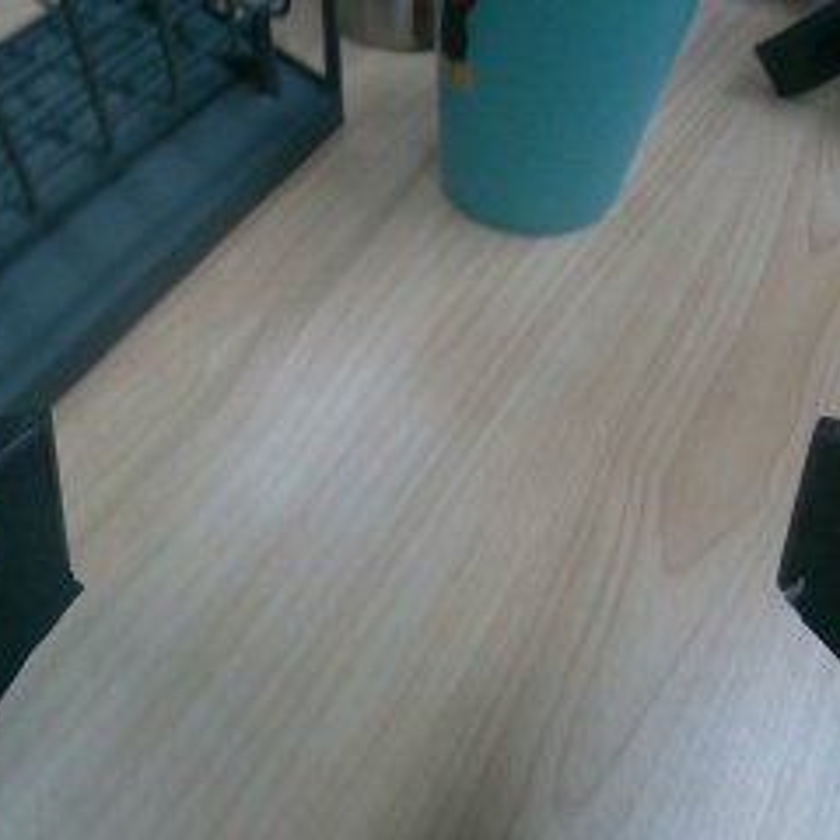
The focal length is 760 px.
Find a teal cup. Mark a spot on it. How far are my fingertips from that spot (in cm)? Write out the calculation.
Where the fingertips would meet: at (418, 470), depth ≈ 11.4 cm
Teal cup: at (558, 64), depth ≈ 19.1 cm
Forward = object depth - fingertip depth = 19.1 - 11.4 = 7.7 cm
Right of the fingertips ≈ 4.2 cm
Down from the fingertips ≈ -9.8 cm
Total distance = √(forward² + right² + down²) = √(7.7² + 4.2² + (-9.8)²) = 13.2 cm
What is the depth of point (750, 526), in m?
0.179
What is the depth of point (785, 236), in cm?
23.8
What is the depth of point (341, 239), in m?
0.242
